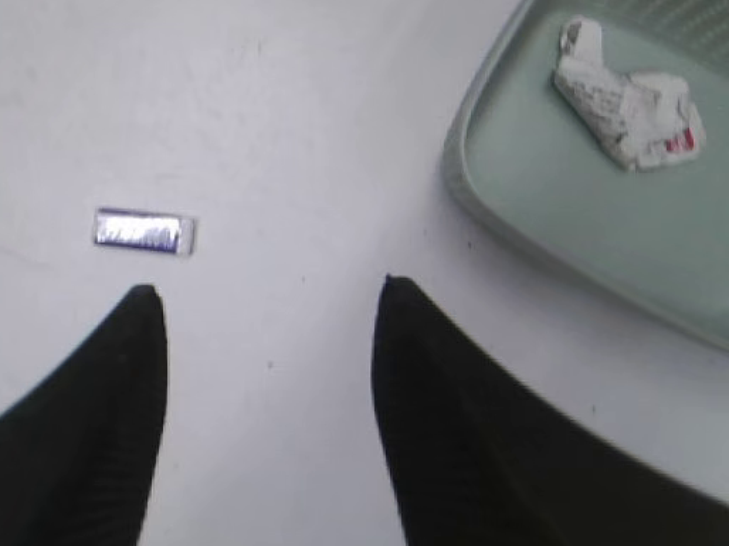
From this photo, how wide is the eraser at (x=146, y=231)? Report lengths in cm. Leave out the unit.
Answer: 2
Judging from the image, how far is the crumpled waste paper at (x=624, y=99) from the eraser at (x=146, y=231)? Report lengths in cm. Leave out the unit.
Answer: 24
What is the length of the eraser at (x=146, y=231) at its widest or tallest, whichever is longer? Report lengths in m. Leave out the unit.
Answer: 0.05
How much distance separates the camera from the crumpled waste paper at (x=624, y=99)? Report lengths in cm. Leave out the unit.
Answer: 34
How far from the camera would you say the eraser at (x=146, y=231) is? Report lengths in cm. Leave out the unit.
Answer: 36
